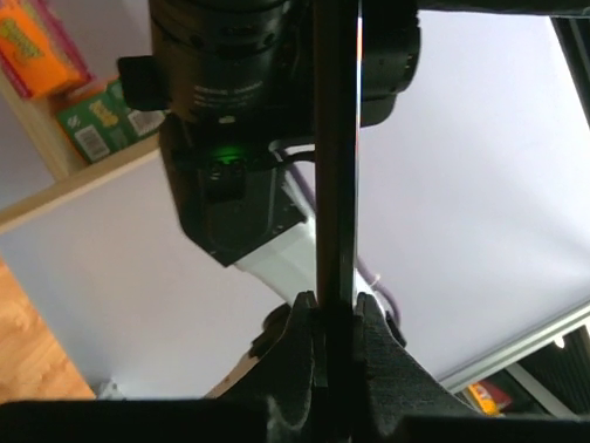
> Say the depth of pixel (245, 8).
18.5 cm
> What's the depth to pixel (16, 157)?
77.1 cm
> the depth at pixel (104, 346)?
87.0 cm
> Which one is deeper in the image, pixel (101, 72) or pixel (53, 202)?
pixel (101, 72)
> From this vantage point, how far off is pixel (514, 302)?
88.0 cm
